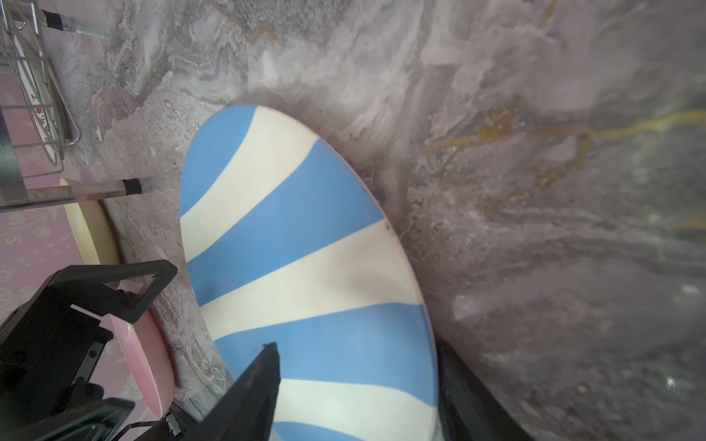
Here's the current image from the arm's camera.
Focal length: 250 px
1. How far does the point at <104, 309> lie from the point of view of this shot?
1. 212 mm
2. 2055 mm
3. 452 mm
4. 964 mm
1. 212 mm
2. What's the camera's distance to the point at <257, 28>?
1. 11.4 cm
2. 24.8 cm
1. 11.4 cm
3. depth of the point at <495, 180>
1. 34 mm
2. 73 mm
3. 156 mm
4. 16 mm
2. 73 mm
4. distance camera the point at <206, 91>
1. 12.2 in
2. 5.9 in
2. 5.9 in
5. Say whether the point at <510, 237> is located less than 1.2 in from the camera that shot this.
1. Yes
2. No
2. No
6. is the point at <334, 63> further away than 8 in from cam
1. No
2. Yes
1. No
